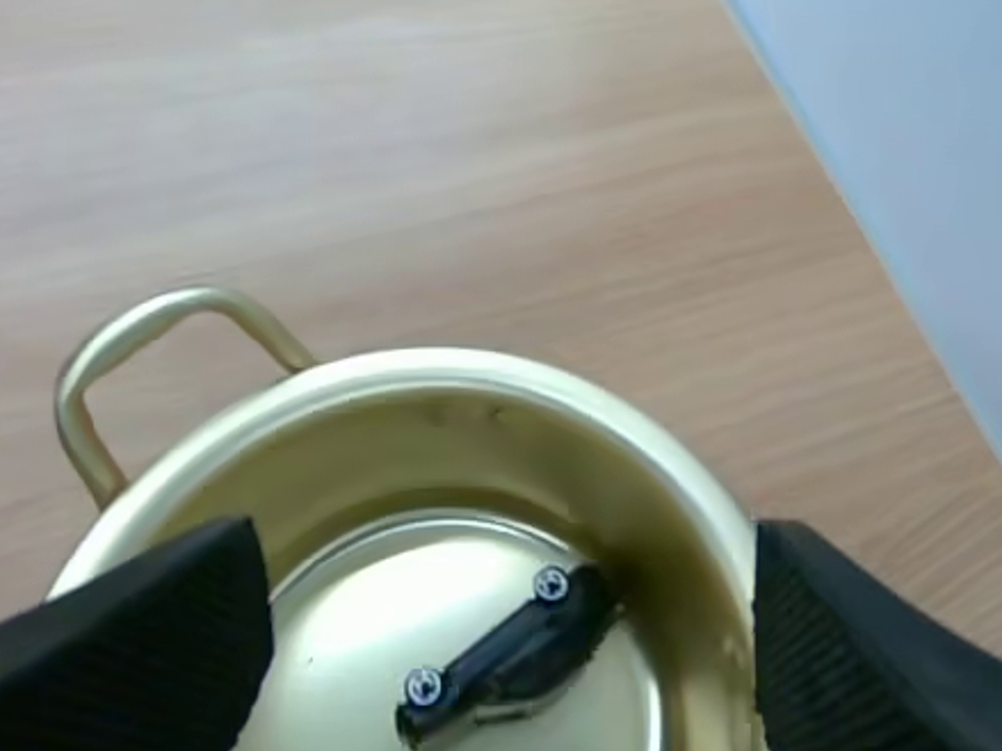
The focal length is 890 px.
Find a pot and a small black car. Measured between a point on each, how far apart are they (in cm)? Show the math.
Pot: at (562, 407), depth ≈ 22.4 cm
Small black car: at (496, 663), depth ≈ 23.0 cm
Difference in the image plane ≈ 7.0 cm
Depth difference = 23.0 - 22.4 = 0.6 cm
Total distance = sqrt(difference in the image plane^2 + depth difference^2) = sqrt(7.0^2 + 0.6^2) = 7.0 cm
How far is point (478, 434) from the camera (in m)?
0.235
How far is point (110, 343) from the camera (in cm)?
19.0
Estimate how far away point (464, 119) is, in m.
0.355
